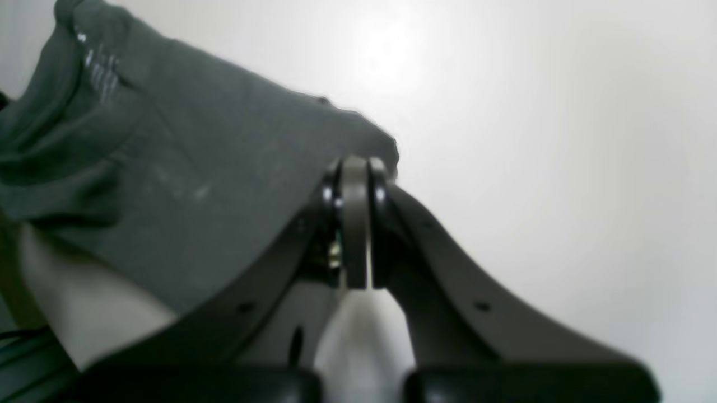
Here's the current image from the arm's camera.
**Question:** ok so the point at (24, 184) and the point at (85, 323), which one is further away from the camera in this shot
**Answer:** point at (85, 323)

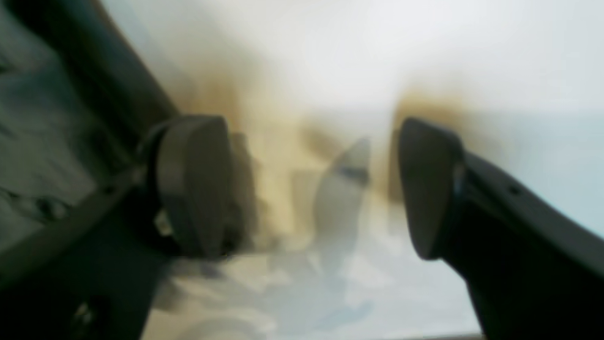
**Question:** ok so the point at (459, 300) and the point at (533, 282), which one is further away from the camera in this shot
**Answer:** point at (459, 300)

